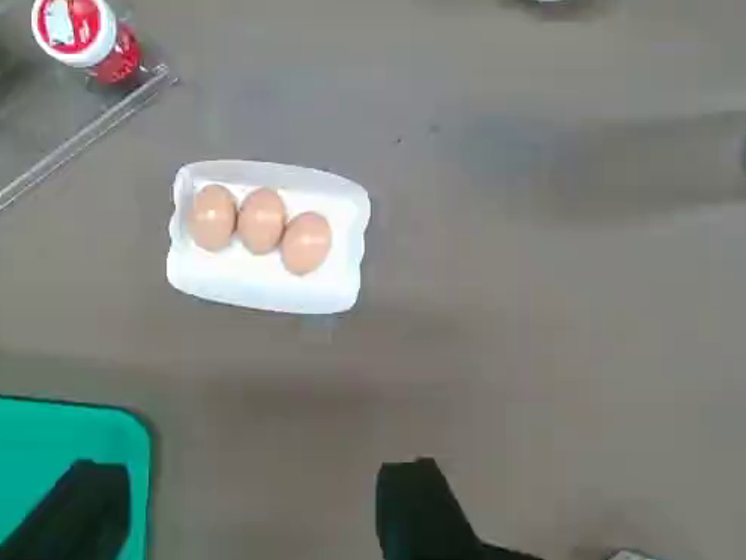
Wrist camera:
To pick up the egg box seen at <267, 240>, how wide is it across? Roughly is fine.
The egg box seen at <267, 240>: about 7 inches.
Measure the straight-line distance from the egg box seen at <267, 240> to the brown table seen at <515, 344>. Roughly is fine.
I get 10 inches.
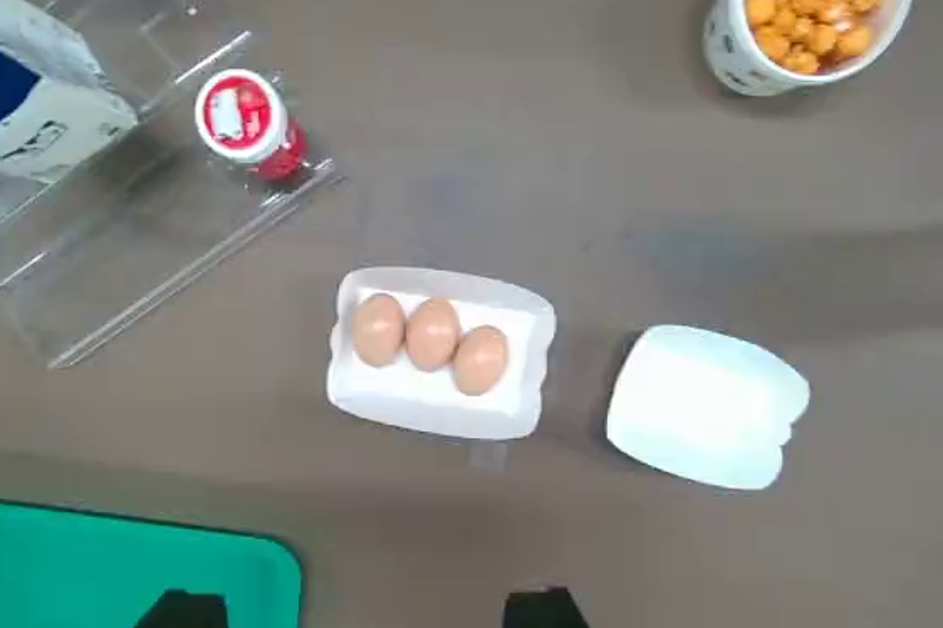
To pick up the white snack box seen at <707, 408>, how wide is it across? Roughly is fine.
The white snack box seen at <707, 408>: about 6 inches.
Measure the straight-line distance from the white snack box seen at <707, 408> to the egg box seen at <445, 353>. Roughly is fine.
I get 9 inches.
